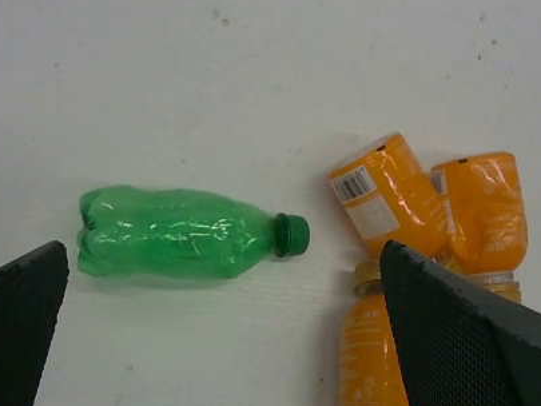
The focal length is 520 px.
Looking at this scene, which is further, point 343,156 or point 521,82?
point 521,82

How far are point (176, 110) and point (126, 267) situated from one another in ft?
0.460

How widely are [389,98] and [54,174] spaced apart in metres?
0.283

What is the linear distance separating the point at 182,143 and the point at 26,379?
0.966ft

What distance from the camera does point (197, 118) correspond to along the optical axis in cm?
40.8

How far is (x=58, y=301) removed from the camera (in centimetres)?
14.0

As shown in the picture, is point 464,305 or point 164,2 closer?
point 464,305

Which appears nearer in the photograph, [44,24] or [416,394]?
[416,394]

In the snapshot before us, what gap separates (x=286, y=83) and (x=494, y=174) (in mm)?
178

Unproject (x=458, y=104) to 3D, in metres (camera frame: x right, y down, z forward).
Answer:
(0.168, -0.088, 0.471)

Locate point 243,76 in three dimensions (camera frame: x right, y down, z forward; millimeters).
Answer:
(-22, -104, 428)

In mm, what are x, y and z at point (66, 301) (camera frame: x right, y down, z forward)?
(-139, 67, 349)

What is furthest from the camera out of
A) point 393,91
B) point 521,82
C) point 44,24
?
point 521,82

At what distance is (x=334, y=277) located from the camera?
0.400m

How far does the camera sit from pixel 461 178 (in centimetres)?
39.8

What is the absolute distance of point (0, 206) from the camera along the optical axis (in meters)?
0.356

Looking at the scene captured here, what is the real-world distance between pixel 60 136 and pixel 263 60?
176 millimetres

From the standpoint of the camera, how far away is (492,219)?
1.278 feet

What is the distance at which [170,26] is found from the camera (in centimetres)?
42.4

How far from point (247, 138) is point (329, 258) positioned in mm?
114

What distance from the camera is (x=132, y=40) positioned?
16.25 inches

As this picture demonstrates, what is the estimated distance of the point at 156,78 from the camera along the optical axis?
1.342 ft

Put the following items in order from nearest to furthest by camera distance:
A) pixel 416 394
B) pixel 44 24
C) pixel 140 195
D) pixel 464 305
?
pixel 464 305 < pixel 416 394 < pixel 140 195 < pixel 44 24
